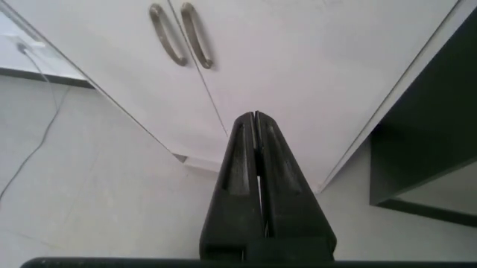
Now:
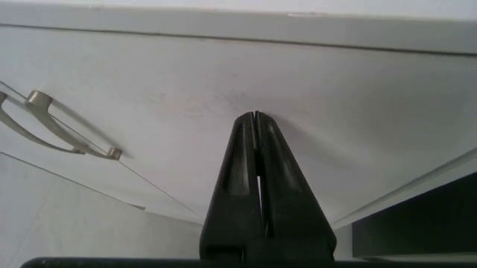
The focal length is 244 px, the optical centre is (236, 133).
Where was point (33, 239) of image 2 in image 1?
[93, 184]
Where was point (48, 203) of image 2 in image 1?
[103, 156]
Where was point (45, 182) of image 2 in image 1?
[99, 139]
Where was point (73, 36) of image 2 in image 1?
out of view
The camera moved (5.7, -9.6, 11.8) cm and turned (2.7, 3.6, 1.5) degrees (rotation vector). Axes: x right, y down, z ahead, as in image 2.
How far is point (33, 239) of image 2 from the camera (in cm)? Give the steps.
In image 1: (93, 184)
Lens distortion: small
With the camera's turn undone = (93, 184) rotated by (-2.7, -3.6, -1.5) degrees = (71, 203)
Shift in x = 71 - 33 = 38 px
Pixels from centre = 71 - 236 = -165 px
Depth = (focal length * move right - pixels from centre * move ahead) / shift = (244 * 5.7 - (-165) * 11.8) / 38 = (1390.8 - (-1947)) / 38 = 3337.8 / 38 = 87.8 cm
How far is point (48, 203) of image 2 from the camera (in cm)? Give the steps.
In image 1: (103, 156)
Lens distortion: small
With the camera's turn undone = (103, 156) rotated by (-2.7, -3.6, -1.5) degrees = (82, 173)
Shift in x = 82 - 48 = 34 px
Pixels from centre = 82 - 236 = -154 px
Depth = (focal length * move right - pixels from centre * move ahead) / shift = (244 * 5.7 - (-154) * 11.8) / 34 = (1390.8 - (-1817.2)) / 34 = 3208 / 34 = 94.4 cm
